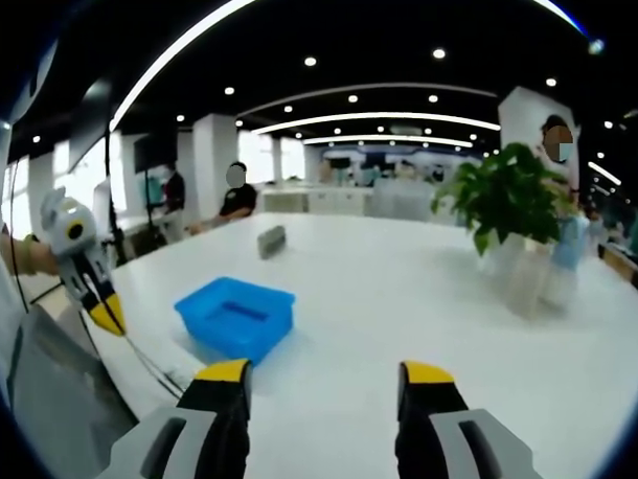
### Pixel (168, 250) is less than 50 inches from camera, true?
Yes

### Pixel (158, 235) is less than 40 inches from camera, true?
No

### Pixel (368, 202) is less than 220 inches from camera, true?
Yes

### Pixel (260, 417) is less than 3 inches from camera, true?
No

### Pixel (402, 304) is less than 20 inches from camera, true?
Yes

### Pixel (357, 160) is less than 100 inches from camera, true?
No

